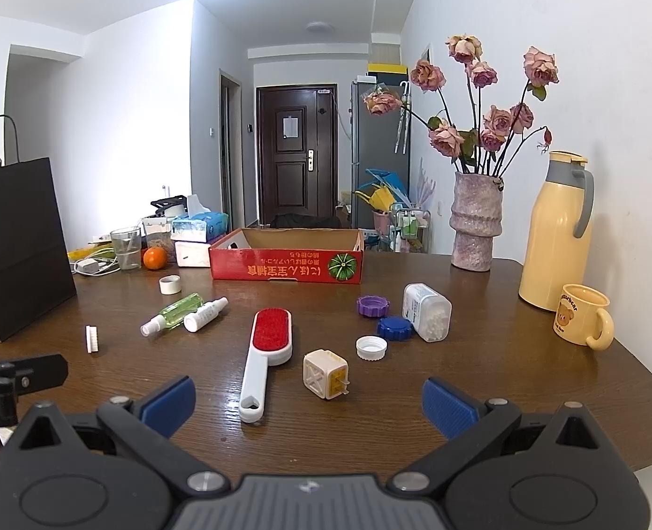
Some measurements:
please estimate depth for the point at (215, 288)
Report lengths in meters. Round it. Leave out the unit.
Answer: 0.69
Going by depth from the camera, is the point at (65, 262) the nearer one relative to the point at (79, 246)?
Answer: yes
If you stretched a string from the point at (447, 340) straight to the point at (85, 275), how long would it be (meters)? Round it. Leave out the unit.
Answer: 0.87
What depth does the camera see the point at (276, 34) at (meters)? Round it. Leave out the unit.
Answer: 3.76
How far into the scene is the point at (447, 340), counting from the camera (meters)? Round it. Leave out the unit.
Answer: 0.49
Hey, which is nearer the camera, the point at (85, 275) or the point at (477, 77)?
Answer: point at (477, 77)
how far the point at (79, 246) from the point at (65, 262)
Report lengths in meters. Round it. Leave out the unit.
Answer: 3.30
